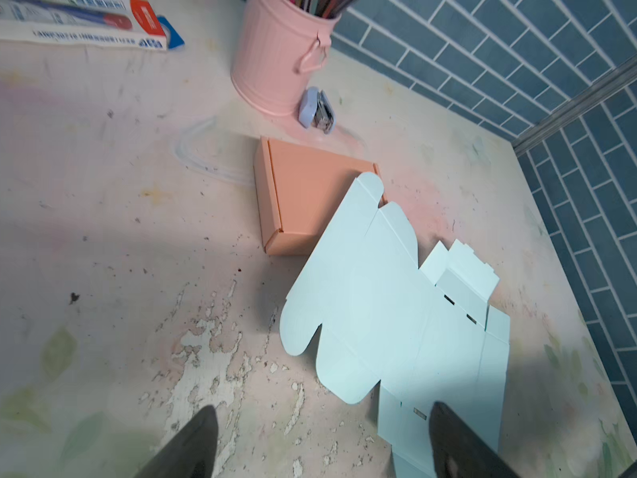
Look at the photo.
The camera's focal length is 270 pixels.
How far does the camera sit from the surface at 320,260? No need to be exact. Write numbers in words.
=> Ten inches
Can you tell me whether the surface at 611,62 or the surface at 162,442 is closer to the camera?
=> The surface at 162,442
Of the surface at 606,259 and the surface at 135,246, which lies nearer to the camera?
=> The surface at 135,246
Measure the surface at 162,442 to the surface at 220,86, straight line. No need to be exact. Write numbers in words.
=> Fourteen inches
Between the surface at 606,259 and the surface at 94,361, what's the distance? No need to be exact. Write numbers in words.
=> Thirty-seven inches
